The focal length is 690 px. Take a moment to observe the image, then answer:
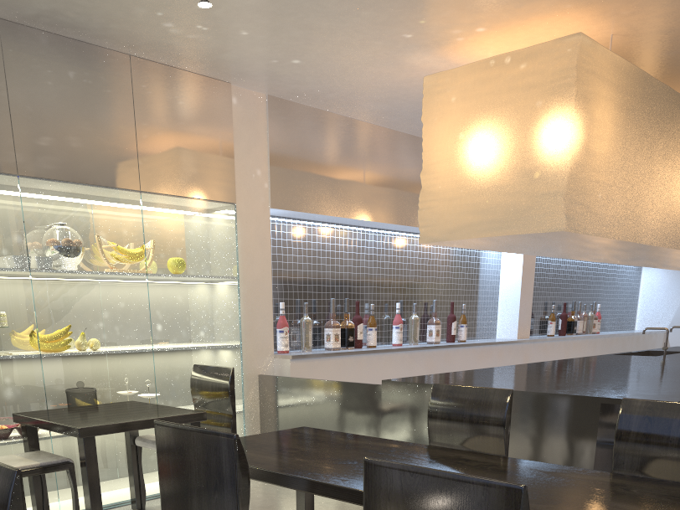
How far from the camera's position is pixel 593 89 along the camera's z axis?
1.93 meters

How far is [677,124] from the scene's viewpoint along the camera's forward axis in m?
2.36

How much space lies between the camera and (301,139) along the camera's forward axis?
264 cm

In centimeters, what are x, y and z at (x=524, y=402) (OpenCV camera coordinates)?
(47, 35, 173)

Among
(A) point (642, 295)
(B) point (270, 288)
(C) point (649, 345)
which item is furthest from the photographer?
(A) point (642, 295)

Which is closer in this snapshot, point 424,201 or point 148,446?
point 148,446

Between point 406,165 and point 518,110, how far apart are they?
3.67ft

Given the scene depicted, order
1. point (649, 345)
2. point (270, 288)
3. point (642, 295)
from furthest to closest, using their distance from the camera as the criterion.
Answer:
point (642, 295) → point (649, 345) → point (270, 288)

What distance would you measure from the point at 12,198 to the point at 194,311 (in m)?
0.59

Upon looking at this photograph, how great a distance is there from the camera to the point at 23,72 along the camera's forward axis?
1.95 meters

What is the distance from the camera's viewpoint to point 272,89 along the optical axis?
8.18 ft

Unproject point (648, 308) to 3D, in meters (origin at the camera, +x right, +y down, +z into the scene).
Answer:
(2.20, 0.38, 5.20)

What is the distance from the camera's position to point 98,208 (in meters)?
2.05

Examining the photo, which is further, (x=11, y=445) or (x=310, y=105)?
(x=310, y=105)

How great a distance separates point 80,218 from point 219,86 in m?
0.63

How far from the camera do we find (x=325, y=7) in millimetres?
1902

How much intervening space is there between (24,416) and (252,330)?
2.93ft

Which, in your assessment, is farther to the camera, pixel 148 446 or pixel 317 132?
pixel 317 132

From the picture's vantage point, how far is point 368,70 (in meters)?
2.34

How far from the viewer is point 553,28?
2049 mm

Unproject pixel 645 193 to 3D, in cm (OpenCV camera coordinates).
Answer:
(88, -15, 222)

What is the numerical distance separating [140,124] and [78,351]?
651mm

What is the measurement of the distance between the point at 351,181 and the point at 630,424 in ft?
5.78
